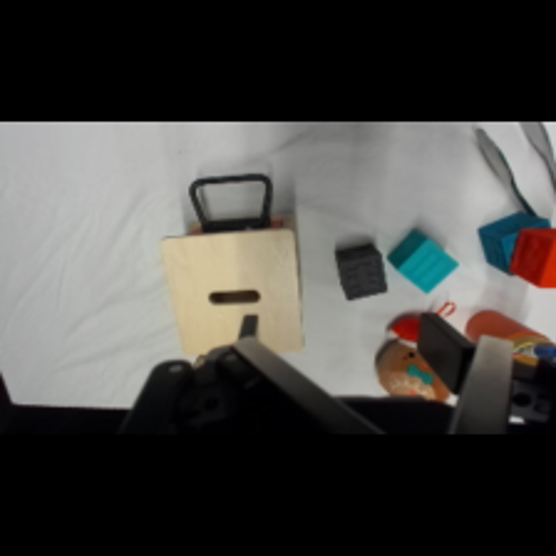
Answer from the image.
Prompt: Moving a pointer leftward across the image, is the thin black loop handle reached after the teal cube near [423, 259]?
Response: yes

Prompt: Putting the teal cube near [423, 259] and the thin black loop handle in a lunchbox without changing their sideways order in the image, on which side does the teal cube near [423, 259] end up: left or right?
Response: right

